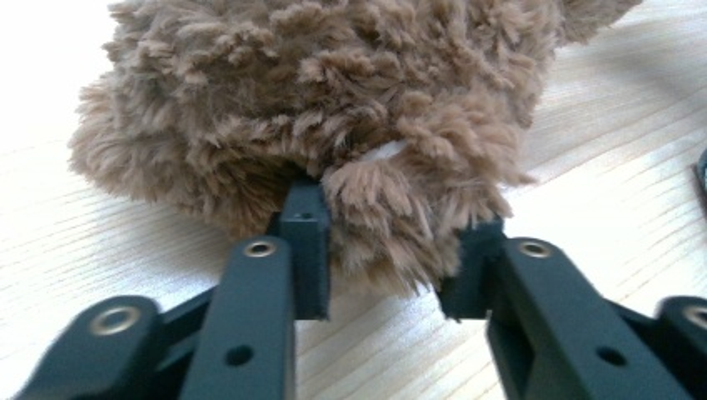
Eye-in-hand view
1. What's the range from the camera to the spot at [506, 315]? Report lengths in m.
0.076 m
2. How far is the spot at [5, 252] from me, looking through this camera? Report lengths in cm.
13.0 cm
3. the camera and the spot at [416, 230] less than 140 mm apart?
yes
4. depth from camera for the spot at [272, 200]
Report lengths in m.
0.102 m
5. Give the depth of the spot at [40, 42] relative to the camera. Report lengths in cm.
18.4 cm
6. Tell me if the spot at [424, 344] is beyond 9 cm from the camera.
yes
